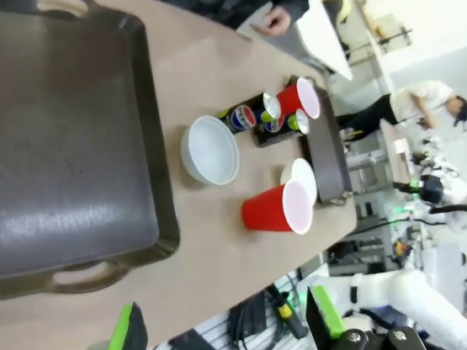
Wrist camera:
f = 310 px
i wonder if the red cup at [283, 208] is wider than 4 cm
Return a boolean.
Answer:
true
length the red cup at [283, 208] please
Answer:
13.1 cm end to end.
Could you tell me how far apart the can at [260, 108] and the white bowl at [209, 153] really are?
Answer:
That's roughly 13.1 cm.
